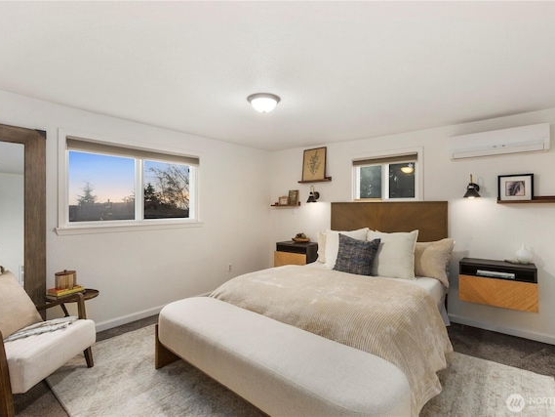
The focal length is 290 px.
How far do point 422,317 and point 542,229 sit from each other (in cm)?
197

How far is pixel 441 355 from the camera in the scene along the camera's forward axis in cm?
213

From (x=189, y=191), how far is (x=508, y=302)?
4.06 m

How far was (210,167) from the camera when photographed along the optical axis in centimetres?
440

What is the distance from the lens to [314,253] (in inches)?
176

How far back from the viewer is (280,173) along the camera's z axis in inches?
207

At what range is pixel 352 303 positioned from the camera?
2.13 m

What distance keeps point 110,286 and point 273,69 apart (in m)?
2.95

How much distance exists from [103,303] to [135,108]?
218cm

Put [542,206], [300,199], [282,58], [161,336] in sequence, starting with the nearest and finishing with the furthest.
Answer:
[282,58] < [161,336] < [542,206] < [300,199]

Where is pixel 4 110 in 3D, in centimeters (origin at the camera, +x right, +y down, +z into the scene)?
(-247, -88, 267)

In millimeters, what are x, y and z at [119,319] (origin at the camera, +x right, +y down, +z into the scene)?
(-1843, 1298, 3406)

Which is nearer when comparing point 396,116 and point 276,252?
point 396,116

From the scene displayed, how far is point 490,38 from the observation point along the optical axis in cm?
170

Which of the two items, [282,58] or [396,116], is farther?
[396,116]

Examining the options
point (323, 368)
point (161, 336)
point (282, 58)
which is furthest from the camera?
point (161, 336)

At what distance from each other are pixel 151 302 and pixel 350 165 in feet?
11.0

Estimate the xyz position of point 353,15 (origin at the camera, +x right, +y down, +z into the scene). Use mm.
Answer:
(404, -1024, 1519)

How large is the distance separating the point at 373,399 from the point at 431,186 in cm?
303

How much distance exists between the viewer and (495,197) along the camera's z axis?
322 centimetres

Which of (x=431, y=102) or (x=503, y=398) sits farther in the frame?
(x=431, y=102)

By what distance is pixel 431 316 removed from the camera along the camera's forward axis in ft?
7.42

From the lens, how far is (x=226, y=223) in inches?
182
